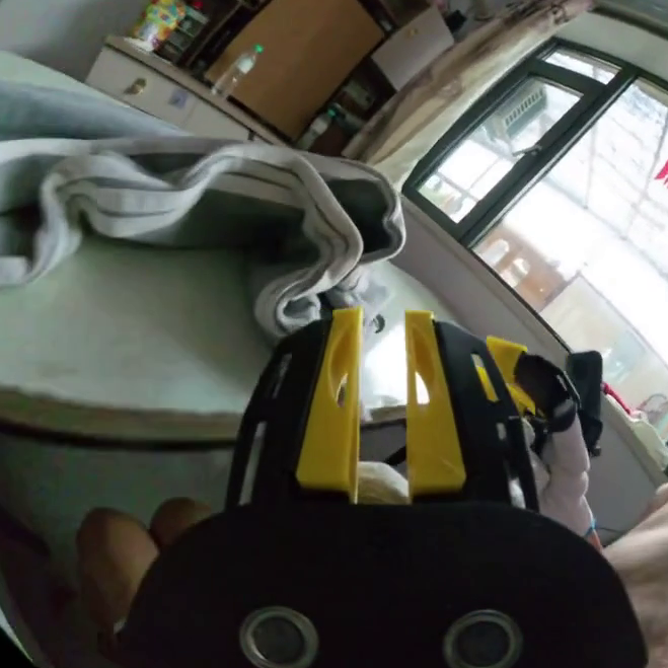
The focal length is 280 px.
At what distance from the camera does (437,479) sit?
2.36 inches

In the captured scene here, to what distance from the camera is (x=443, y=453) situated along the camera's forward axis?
0.07m

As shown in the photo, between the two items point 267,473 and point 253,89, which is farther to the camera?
point 253,89

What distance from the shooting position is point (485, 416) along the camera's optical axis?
69 millimetres

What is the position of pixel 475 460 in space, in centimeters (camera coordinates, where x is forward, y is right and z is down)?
(6.1, 3.4, 3.2)

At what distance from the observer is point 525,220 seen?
1063 mm

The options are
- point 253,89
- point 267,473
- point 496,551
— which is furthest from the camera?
point 253,89

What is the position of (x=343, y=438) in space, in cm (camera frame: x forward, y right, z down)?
(7.3, 0.2, 2.8)

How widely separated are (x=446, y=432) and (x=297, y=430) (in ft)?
0.13

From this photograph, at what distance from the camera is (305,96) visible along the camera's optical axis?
0.94 meters

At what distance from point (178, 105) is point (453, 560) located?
111.4cm

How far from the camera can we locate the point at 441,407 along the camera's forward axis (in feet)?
0.25

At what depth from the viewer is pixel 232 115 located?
2.500 ft

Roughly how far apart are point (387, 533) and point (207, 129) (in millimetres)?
1106

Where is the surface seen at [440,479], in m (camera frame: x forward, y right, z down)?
(0.060, 0.024, 0.036)

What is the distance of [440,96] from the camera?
892mm

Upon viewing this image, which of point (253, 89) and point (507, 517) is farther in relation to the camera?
point (253, 89)

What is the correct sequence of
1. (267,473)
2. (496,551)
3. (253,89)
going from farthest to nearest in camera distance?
(253,89), (267,473), (496,551)

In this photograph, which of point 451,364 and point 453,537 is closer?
point 453,537

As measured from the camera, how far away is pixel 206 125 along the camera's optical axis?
753 millimetres

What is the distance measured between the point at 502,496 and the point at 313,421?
0.172 feet
